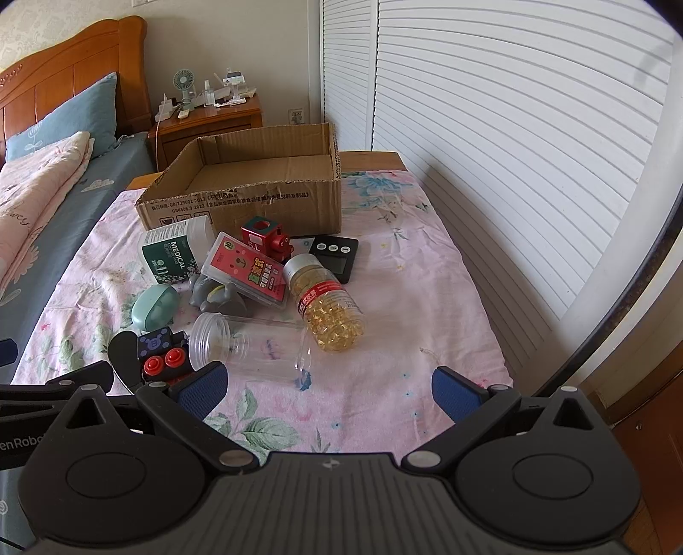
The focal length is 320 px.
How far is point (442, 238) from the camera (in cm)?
37.6
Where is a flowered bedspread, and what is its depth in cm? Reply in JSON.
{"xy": [368, 399], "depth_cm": 24.3}
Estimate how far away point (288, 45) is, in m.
1.215
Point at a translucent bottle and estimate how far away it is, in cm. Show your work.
Location: (333, 316)
Edges: (300, 314), (343, 289)
Apparent size = sqrt((343 - 300)^2 + (314 - 289)^2) = 50 px
Actual size: about 4.2 cm
Depth = focal length * actual size / apparent size = 320 * 4.2 / 50 = 26.9 cm
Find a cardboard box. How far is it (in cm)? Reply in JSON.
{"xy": [281, 174], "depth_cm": 48.9}
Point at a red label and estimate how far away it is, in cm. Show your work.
Location: (323, 287)
Edges: (297, 308), (337, 282)
Apparent size = sqrt((337 - 297)^2 + (308 - 282)^2) = 48 px
Actual size: about 4.1 cm
Depth = focal length * actual size / apparent size = 320 * 4.1 / 48 = 27.3 cm
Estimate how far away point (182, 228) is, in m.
0.307
